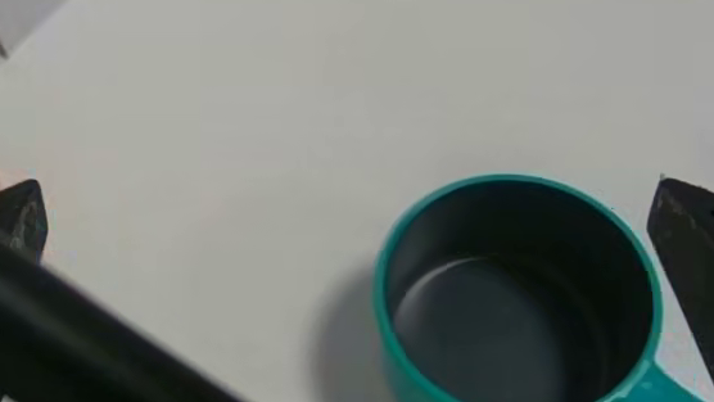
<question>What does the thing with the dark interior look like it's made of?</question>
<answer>It looks like smooth plastic or coated ceramic, but I can't tell which.</answer>
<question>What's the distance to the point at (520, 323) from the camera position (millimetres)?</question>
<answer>394</answer>
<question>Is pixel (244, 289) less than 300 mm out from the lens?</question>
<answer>no</answer>
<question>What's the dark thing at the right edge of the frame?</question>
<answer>a gripper finger</answer>
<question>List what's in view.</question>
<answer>teal-rimmed cup with dark inside, white surface, black gripper parts</answer>
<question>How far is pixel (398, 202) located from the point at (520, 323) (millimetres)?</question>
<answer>89</answer>
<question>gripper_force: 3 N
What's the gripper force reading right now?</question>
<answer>3 N</answer>
